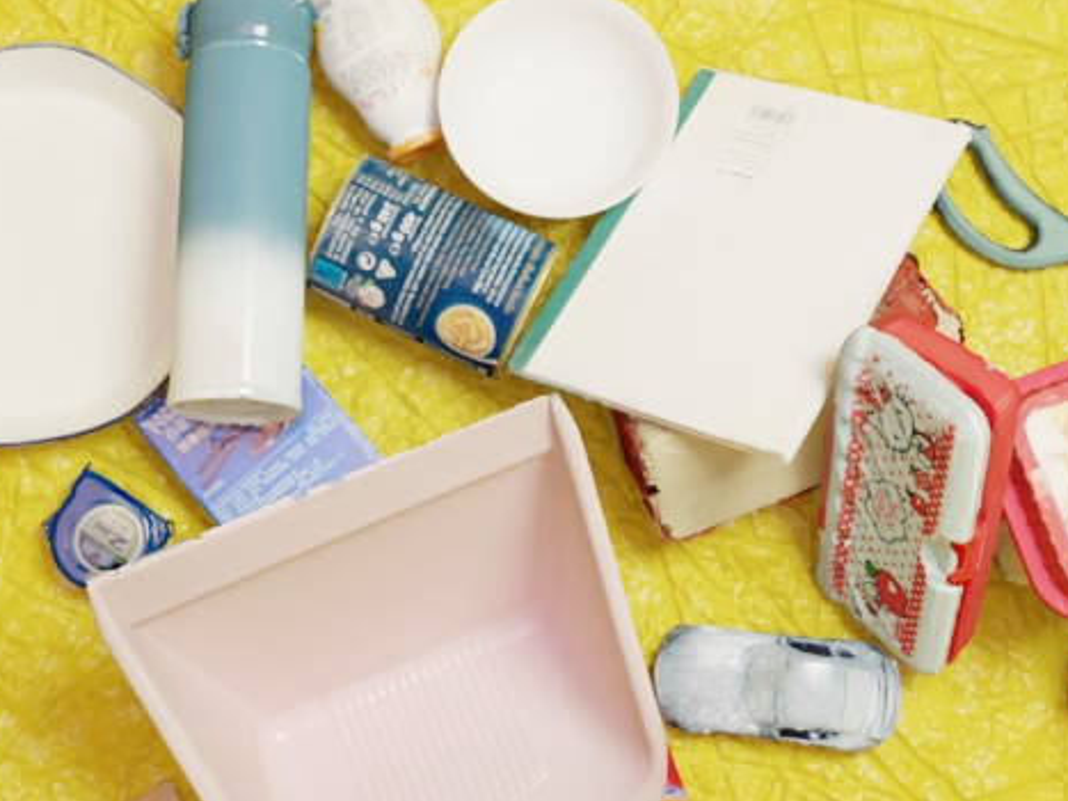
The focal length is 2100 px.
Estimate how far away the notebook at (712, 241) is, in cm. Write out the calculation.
Endpoints: (831, 94), (653, 422)
Real size ≈ 18.0 cm
Apparent size = √((831 − 653)² + (422 − 94)²) = 373 px
Distance from the camera = focal length × real size ÷ apparent size = 2100 × 18.0 ÷ 373 = 101.3 cm
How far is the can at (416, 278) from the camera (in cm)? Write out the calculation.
Endpoints: (327, 211), (529, 308)
Real size ≈ 11.1 cm
Apparent size = √((529 − 327)² + (308 − 211)²) = 224 px
Distance from the camera = focal length × real size ÷ apparent size = 2100 × 11.1 ÷ 224 = 104.1 cm
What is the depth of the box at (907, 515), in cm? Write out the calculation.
Endpoints: (946, 335), (889, 652)
Real size ≈ 14.8 cm
Apparent size = √((946 − 889)² + (652 − 335)²) = 322 px
Distance from the camera = focal length × real size ÷ apparent size = 2100 × 14.8 ÷ 322 = 96.5 cm
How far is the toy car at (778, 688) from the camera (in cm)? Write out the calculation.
Endpoints: (654, 674), (902, 699)
Real size ≈ 12.3 cm
Apparent size = √((902 − 654)² + (699 − 674)²) = 249 px
Distance from the camera = focal length × real size ÷ apparent size = 2100 × 12.3 ÷ 249 = 103.7 cm
